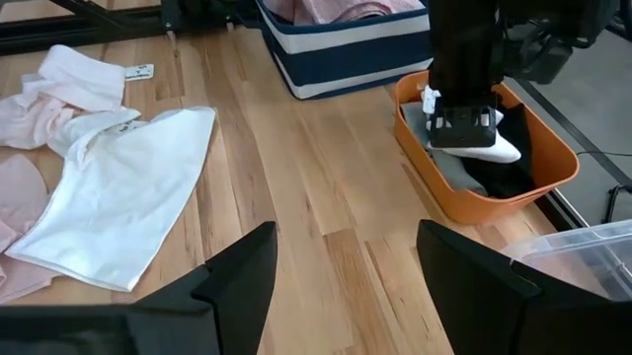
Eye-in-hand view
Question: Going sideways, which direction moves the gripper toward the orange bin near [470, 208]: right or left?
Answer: right

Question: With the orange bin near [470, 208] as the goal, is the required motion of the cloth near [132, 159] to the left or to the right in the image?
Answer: right

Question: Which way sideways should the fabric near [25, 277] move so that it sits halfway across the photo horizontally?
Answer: right

